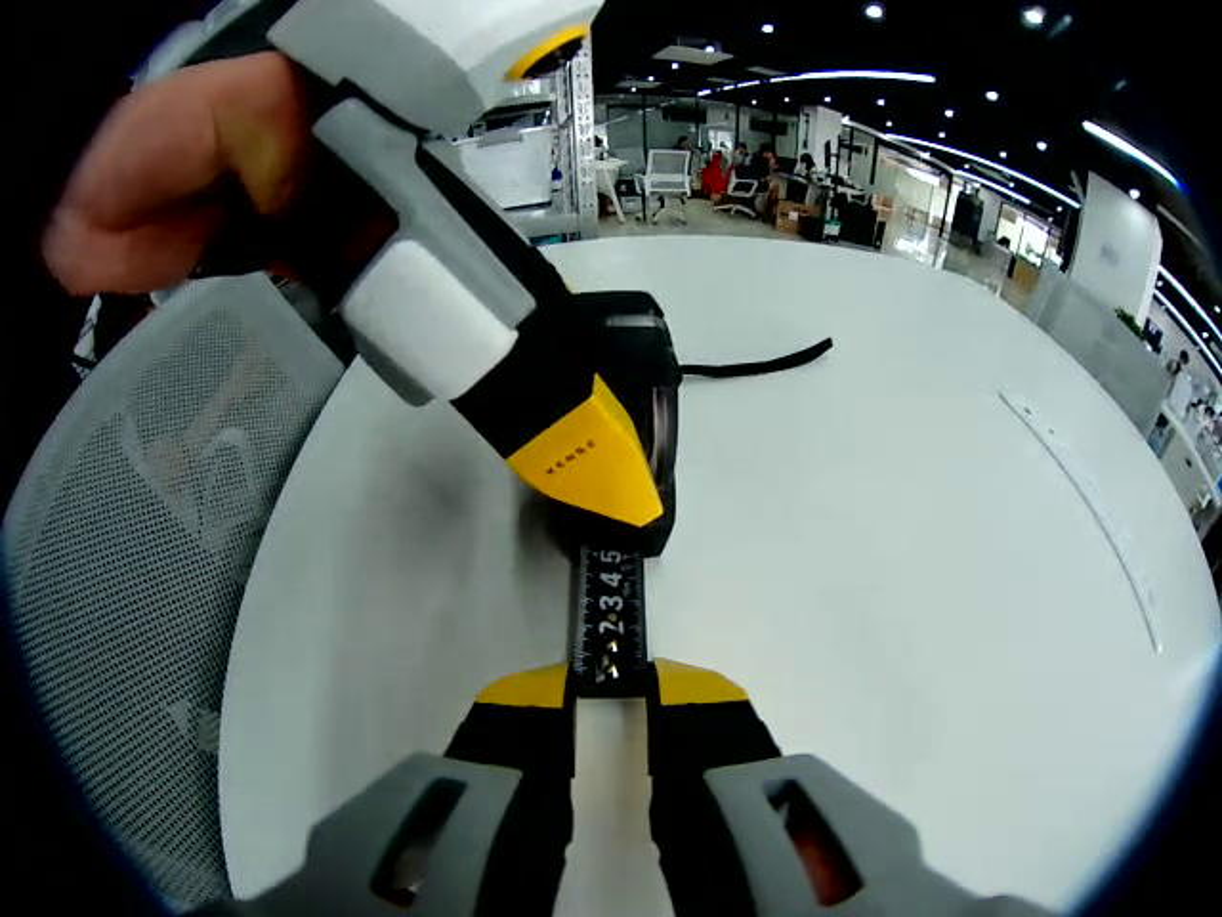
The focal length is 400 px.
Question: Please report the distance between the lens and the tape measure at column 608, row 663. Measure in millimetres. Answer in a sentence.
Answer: From the viewpoint of this photo, the tape measure at column 608, row 663 is 112 mm away.

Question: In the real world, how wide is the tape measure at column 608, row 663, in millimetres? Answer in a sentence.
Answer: The real width of the tape measure at column 608, row 663 is roughly 22 mm.

